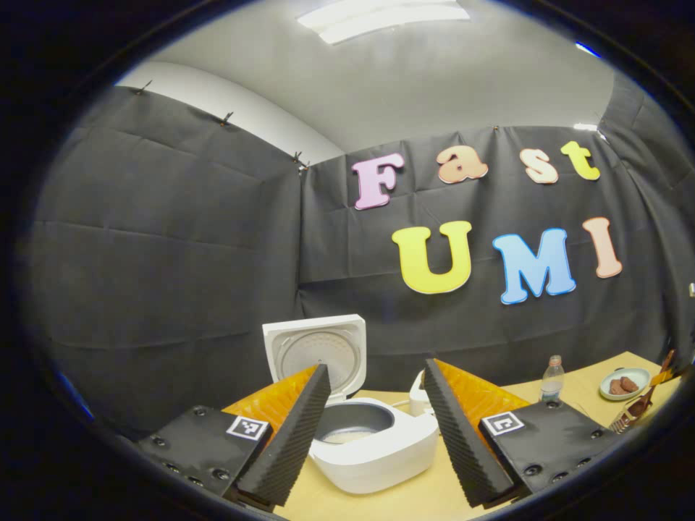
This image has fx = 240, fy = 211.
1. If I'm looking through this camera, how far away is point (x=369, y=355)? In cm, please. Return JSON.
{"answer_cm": 97.9}
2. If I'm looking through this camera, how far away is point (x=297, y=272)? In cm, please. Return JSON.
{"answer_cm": 132.2}
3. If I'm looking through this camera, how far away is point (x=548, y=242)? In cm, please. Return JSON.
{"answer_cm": 69.4}
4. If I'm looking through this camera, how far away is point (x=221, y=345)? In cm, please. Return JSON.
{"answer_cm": 78.8}
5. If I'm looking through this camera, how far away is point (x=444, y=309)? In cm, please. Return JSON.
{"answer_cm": 88.2}
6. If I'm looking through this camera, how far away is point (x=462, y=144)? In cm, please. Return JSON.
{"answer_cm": 99.4}
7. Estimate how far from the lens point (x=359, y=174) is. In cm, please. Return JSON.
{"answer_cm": 129.9}
